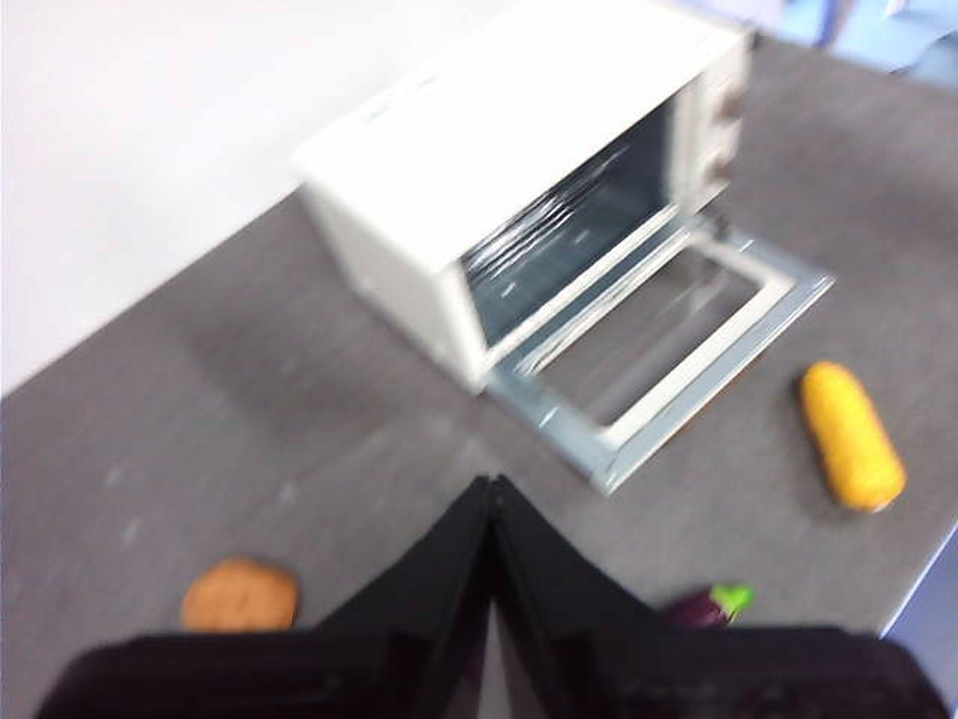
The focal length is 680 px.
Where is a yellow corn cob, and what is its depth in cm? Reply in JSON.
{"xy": [859, 457], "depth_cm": 51.8}
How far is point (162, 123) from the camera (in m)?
0.707
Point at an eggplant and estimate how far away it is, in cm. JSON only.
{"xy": [713, 607], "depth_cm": 48.5}
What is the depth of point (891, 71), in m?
0.820
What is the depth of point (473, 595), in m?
0.099
